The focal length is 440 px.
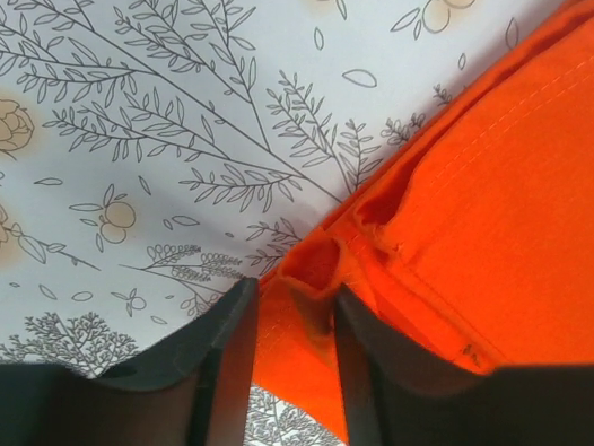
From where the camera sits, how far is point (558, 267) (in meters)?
0.180

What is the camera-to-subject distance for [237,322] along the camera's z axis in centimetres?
10.5

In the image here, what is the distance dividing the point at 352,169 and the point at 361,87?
28mm

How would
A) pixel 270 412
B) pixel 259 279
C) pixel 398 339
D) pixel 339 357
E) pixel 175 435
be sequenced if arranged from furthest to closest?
pixel 270 412 → pixel 259 279 → pixel 339 357 → pixel 398 339 → pixel 175 435

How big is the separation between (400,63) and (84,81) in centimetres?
9.8

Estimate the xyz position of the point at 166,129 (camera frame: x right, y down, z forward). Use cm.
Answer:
(-4.2, -3.0, 14.2)

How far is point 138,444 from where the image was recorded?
51mm

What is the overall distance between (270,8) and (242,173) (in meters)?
0.051

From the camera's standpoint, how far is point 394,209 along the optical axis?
0.486 ft

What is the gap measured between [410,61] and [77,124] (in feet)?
0.351

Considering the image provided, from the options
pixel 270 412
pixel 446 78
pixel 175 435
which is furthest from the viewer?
pixel 270 412

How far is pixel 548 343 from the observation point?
0.194 m

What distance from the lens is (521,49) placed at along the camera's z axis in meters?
0.138

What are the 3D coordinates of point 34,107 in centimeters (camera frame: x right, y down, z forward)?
(-8.0, -3.5, 13.4)

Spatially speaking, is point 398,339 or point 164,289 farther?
point 164,289

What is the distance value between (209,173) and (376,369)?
96mm

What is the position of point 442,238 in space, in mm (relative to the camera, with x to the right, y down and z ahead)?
(54, 6, 165)

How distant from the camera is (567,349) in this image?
0.653 feet

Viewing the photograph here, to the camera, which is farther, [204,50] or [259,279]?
[259,279]

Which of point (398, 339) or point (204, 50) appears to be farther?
point (204, 50)

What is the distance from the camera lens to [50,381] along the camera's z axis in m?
0.034

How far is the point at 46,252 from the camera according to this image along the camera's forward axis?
15.4cm

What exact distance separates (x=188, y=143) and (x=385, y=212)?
6.9 centimetres
